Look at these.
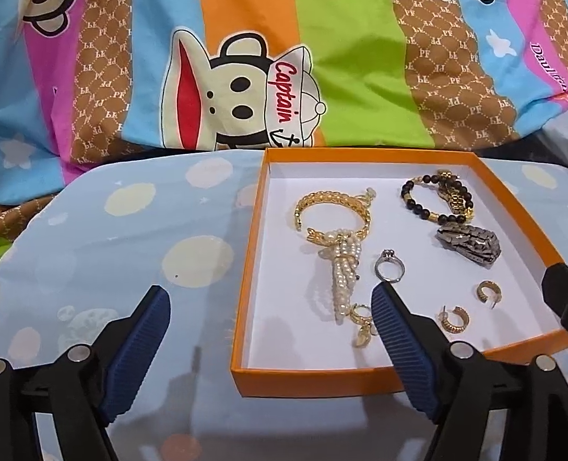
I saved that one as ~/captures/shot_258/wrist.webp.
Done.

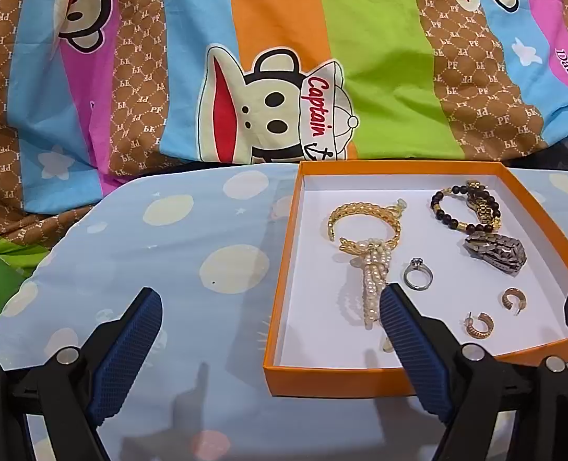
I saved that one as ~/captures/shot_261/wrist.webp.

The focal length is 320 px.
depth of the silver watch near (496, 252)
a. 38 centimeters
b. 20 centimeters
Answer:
b
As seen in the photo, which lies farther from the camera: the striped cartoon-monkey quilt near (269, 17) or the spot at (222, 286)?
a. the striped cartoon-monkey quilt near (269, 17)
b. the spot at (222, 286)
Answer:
a
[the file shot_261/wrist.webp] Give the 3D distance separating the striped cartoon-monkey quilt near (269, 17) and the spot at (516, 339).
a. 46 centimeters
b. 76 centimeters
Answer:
a
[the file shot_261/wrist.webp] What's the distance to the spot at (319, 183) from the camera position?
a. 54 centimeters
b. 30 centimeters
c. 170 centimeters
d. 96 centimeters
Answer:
b
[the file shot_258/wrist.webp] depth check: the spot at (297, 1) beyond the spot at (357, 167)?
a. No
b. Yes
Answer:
b
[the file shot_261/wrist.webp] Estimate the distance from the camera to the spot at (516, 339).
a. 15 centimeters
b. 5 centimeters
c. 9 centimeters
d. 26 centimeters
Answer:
a
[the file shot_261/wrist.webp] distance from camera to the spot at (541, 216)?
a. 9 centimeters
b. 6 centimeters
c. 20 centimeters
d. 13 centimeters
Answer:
c
